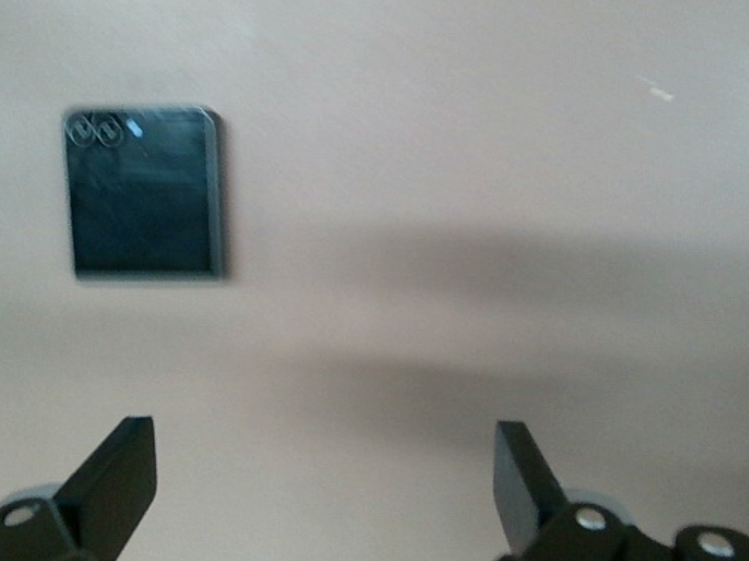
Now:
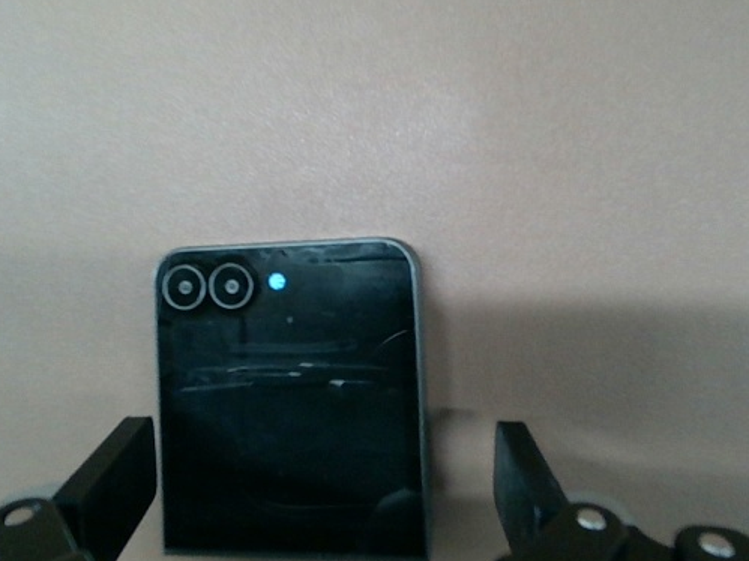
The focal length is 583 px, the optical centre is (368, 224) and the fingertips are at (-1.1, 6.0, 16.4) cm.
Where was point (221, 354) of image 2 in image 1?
[101, 169]
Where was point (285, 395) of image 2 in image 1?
[140, 197]
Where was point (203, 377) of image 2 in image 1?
[93, 181]
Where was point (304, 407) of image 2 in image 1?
[151, 204]
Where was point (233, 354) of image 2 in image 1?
[108, 170]
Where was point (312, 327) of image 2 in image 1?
[158, 159]
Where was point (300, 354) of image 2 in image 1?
[151, 174]
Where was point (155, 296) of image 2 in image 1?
[61, 133]
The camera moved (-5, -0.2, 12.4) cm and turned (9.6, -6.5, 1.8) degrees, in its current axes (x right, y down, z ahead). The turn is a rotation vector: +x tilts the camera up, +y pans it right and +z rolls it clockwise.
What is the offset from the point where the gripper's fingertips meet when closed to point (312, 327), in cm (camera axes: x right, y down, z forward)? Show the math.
Match in image 1: (158, 159)
Lens distortion: small
Corrected for the turn = (158, 159) rotated by (-9.6, 6.5, -1.8) degrees = (230, 263)
Parallax in x = 230 − 312 = -82 px
Pixels from centre = 230 − 368 = -138 px
Depth = (focal length × move right − pixels from centre × move ahead) / parallax = (583 × (-5) − (-138) × 12.4) / (-82) = (-2915 − (-1711.2)) / (-82) = -1203.8 / (-82) = 14.7 cm
Right of the camera = (x − centre x) × depth / focal length = (312 − 368) × 14.7 / 583 = -1.4 cm
Down from the camera = (y − centre y) × depth / focal length = (327 − 224) × 14.7 / 583 = 2.6 cm
From the fingertips = (right, down, depth) − fingertips = (-1.4, 2.6, 14.7) − (-1.1, 6.0, 16.4) = (-0.3, -3.4, -1.7) cm
If I closed now, would that point be between the fingertips? no
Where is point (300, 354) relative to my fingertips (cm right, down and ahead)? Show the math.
Match in image 1: (151, 174)
Lens distortion: small
Corrected for the turn = (151, 174) rotated by (-9.6, 6.5, -1.8) degrees = (224, 278)
Parallax in x = 224 − 300 = -76 px
Pixels from centre = 224 − 368 = -144 px
Depth = (focal length × move right − pixels from centre × move ahead) / parallax = (583 × (-5) − (-144) × 12.4) / (-76) = (-2915 − (-1785.6)) / (-76) = -1129.4 / (-76) = 14.9 cm
Right of the camera = (x − centre x) × depth / focal length = (300 − 368) × 14.9 / 583 = -1.7 cm
Down from the camera = (y − centre y) × depth / focal length = (354 − 224) × 14.9 / 583 = 3.3 cm
From the fingertips = (right, down, depth) − fingertips = (-1.7, 3.3, 14.9) − (-1.1, 6.0, 16.4) = (-0.6, -2.7, -1.5) cm
If I closed now, would that point be between the fingertips? no
